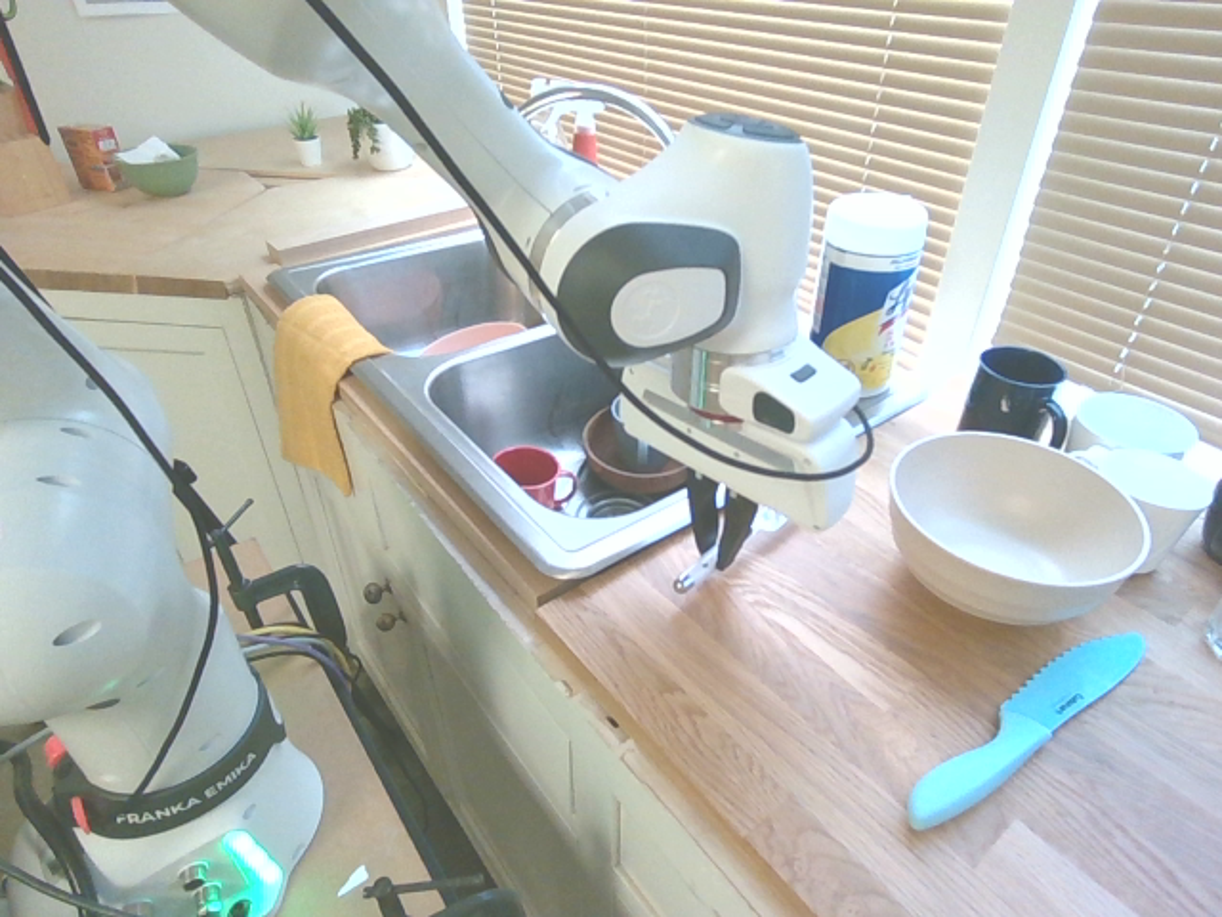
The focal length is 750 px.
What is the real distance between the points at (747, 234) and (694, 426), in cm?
17.1
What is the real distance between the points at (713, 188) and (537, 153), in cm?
12.6
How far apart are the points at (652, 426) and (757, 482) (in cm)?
10.6
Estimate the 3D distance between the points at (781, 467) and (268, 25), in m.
0.378
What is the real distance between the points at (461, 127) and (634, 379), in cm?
22.9
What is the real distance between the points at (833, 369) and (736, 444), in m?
0.088
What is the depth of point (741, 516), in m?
0.592
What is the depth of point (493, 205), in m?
0.480
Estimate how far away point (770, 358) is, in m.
0.485
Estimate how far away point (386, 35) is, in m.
0.329
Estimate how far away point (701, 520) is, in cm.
62.4
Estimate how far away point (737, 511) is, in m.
0.583
